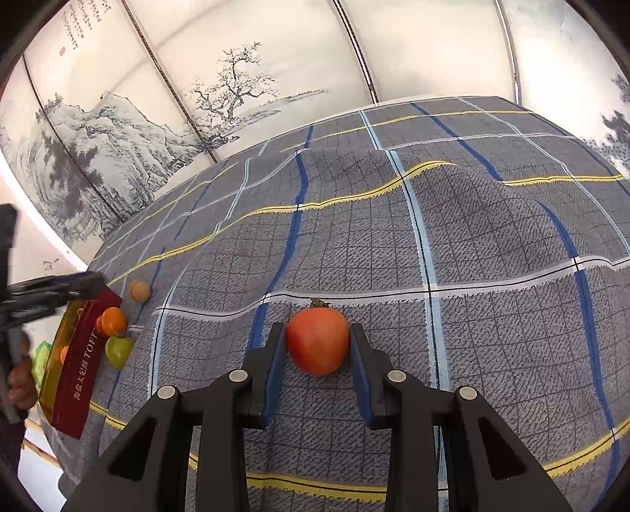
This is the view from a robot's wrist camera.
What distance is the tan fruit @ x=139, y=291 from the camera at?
About 23.4 centimeters.
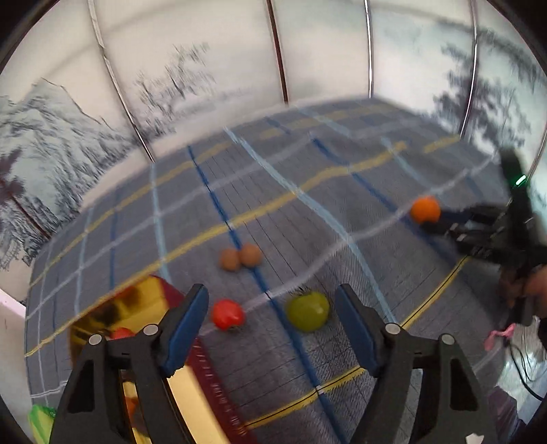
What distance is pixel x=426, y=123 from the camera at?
About 41.7 centimeters.
